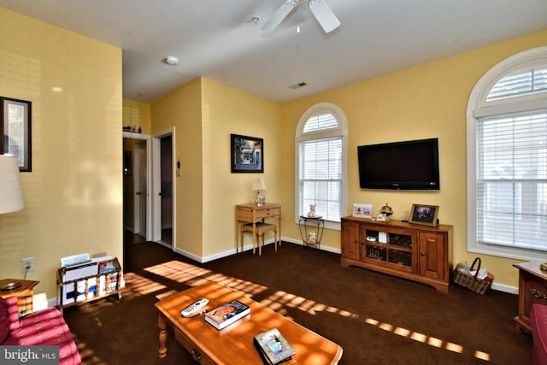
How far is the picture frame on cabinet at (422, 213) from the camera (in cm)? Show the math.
Edge pixels: (410, 215), (437, 215)
True size across the view ≈ 34.7 cm
Size in the image = 437 - 410 = 27 px
Focal length ≈ 240 px
Distance from the camera = focal length × true size / size in the image = 240 × 34.7 / 27 = 308.4 cm
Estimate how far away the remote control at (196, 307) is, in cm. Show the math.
Edge pixels: (181, 315), (209, 301)
True size across the view ≈ 21.2 cm
Size in the image = √((209 - 181)² + (315 - 301)²) = 31 px
Distance from the camera = focal length × true size / size in the image = 240 × 21.2 / 31 = 164.1 cm
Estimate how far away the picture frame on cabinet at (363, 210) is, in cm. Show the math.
Edge pixels: (352, 210), (372, 210)
True size across the view ≈ 30.2 cm
Size in the image = 372 - 352 = 20 px
Distance from the camera = focal length × true size / size in the image = 240 × 30.2 / 20 = 362.4 cm
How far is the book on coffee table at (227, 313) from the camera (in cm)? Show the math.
Edge pixels: (209, 323), (248, 305)
True size across the view ≈ 26.5 cm
Size in the image = √((248 - 209)² + (323 - 305)²) = 43 px
Distance from the camera = focal length × true size / size in the image = 240 × 26.5 / 43 = 147.9 cm
